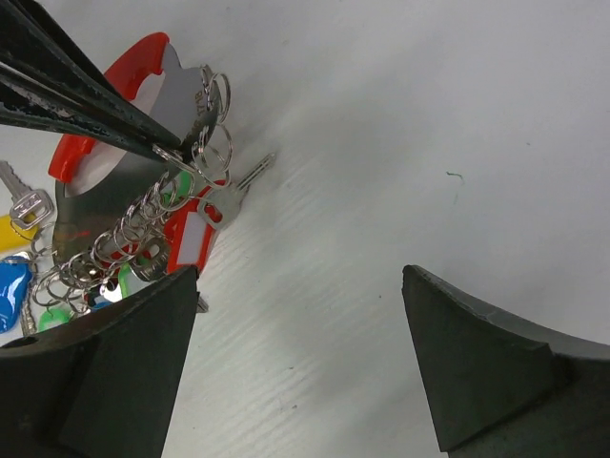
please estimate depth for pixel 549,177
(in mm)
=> 191
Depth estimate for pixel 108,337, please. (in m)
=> 0.080
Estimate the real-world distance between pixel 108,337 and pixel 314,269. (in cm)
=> 13.2
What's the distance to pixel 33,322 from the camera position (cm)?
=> 22.2
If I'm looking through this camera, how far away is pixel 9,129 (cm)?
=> 23.5
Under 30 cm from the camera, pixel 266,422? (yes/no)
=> Yes
